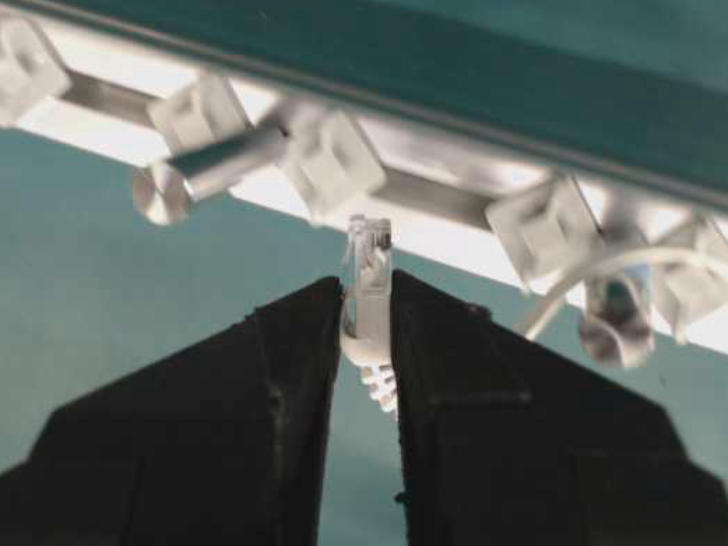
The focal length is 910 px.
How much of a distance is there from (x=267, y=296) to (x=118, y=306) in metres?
0.049

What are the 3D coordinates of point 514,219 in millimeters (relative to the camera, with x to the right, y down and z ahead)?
(33, -11, 196)

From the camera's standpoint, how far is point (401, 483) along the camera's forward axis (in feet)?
0.864

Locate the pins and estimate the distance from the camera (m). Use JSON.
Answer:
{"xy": [547, 231], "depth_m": 0.192}

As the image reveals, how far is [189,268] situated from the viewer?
26.3 cm

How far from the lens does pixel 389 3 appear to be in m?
0.225

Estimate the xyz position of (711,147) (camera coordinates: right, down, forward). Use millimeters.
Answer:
(82, -30, 213)

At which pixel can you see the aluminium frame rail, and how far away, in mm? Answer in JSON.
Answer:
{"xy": [435, 207], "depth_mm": 207}

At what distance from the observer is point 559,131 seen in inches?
8.72

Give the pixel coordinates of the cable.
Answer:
(689, 257)

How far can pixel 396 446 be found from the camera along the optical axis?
0.854 feet

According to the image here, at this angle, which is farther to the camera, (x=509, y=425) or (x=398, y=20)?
(x=398, y=20)

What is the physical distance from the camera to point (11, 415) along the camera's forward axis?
0.297m

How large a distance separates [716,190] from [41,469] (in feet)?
0.583

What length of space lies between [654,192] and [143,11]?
14.2cm

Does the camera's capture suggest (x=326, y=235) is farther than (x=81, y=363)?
No

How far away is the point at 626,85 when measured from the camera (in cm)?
21.4

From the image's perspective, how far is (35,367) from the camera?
0.289 m

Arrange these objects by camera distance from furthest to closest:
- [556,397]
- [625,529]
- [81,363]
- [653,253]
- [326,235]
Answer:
1. [81,363]
2. [326,235]
3. [653,253]
4. [556,397]
5. [625,529]

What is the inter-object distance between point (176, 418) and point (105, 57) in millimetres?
154
